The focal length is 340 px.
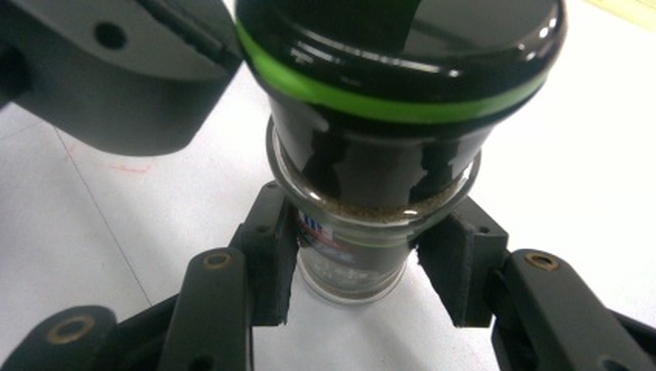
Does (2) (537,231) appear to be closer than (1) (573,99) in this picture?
Yes

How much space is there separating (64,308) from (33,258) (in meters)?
0.03

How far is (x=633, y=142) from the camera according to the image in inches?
6.32

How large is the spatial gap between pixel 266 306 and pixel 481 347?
3.52 inches

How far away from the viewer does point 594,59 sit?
0.619ft

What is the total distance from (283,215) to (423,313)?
76 millimetres

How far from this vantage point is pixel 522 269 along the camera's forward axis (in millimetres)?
60

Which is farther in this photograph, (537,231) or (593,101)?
(593,101)

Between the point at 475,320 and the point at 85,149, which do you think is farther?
the point at 85,149

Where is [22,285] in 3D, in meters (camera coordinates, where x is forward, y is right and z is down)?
(0.129, -0.117, 0.039)

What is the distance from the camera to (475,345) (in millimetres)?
117

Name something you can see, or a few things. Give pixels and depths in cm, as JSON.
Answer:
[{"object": "spice jar", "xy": [351, 255], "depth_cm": 6.8}]

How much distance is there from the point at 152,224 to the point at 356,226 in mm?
117

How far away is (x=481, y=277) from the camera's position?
0.07m

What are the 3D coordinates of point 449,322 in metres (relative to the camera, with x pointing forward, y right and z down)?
(0.121, 0.044, 0.050)

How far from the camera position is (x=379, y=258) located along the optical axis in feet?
0.23

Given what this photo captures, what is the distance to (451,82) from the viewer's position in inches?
1.17

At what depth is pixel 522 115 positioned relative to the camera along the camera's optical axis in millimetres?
170
